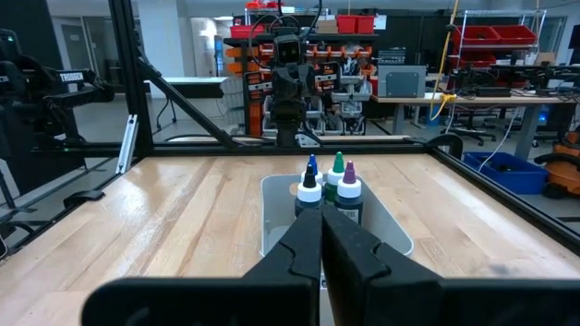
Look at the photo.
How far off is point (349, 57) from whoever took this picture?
It's 7.2 feet away.
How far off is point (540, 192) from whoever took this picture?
It's 7.8 feet away.
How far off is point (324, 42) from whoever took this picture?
It's 7.3 feet away.
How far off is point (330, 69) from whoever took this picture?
It's 7.3 feet away.
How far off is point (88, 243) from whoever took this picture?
It's 1.3 feet away.
